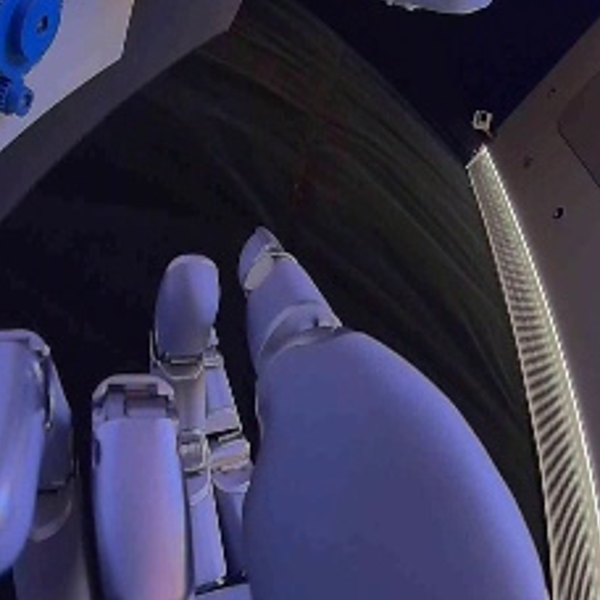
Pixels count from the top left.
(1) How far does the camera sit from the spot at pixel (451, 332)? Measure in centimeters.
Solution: ~135 cm
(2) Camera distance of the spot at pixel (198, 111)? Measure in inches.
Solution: ~44 in
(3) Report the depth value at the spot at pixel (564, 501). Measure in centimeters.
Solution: ~110 cm
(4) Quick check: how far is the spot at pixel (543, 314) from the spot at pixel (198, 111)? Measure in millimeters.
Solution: ~1736 mm
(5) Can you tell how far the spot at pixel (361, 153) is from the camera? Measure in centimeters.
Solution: ~160 cm
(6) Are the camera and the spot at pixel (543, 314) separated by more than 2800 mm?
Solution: No
